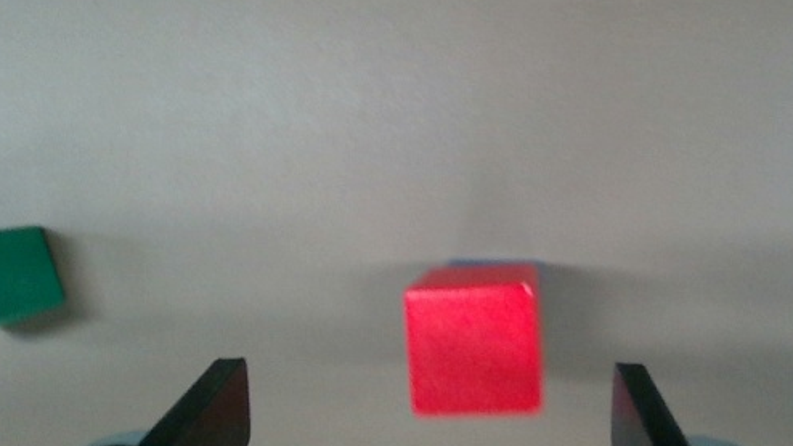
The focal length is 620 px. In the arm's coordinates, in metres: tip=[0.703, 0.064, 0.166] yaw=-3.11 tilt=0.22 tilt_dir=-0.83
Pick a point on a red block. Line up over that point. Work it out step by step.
Red block: at (475, 339)
Spot straight below the gripper: (480, 312)
Error right in the image ≈ -0.002 m
Error up in the image ≈ -0.011 m
Image right, in the arm's axes = (cos(yaw), sin(yaw)) = (cos(-3.11), sin(-3.11)) = (-1.000, -0.032)
Image up, in the arm's axes = (-sin(yaw), cos(yaw)) = (0.032, -1.000)
Move = error right · image right + error up · image up = -0.002 · (-1.000, -0.032) + (-0.011) · (0.032, -1.000) = (0.002, 0.011) m
New position = tip + move = (0.703, 0.064) + (0.002, 0.011) = (0.705, 0.075) m
Length of the move = √(0.002² + 0.011²) = 0.011 m
Already lined up (within 0.02 m)? 0.011 < 0.02, so yes
